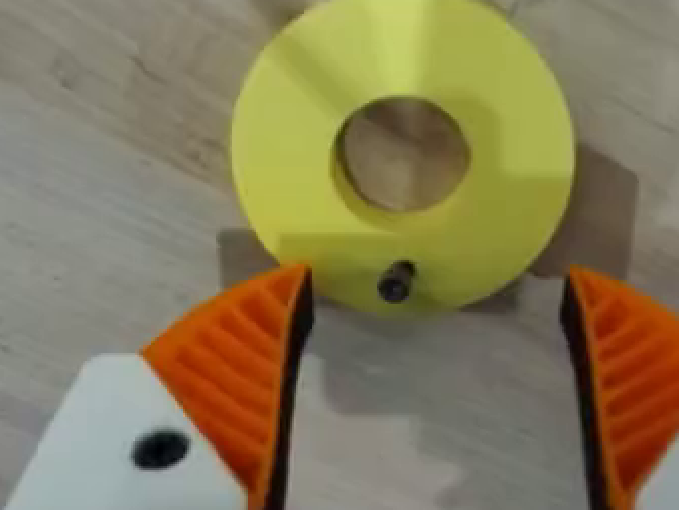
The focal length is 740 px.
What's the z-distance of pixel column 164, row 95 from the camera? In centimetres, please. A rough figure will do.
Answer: roughly 21 centimetres
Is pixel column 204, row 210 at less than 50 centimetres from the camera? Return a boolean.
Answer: true
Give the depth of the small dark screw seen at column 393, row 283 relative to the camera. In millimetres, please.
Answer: roughly 195 millimetres
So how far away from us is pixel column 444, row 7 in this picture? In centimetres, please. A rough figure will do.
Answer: roughly 17 centimetres
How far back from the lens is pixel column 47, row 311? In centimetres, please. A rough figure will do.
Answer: roughly 24 centimetres
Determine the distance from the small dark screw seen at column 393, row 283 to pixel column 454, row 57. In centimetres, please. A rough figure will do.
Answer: roughly 6 centimetres
